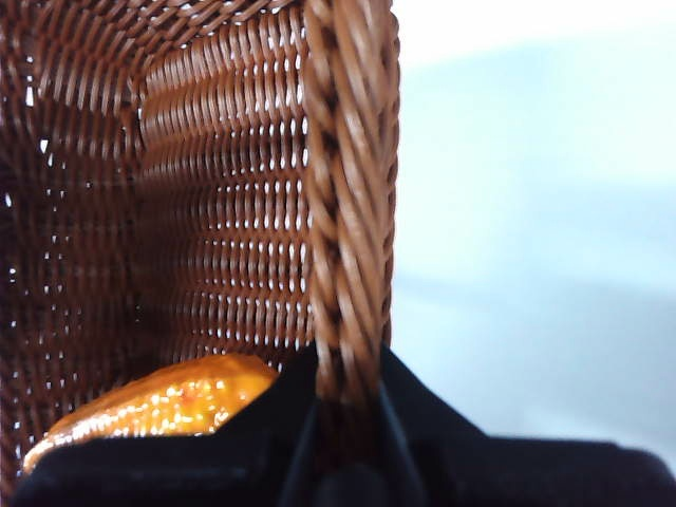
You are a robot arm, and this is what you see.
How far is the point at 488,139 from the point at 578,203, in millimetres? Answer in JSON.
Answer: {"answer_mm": 68}
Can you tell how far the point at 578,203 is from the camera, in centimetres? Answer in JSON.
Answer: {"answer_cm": 25.8}
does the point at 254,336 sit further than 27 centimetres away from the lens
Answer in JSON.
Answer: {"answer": false}
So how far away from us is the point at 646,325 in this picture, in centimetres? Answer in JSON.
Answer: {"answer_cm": 22.7}
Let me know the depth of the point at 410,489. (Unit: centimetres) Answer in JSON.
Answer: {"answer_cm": 8.1}
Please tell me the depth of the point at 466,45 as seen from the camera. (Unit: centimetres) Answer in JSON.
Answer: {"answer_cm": 32.3}
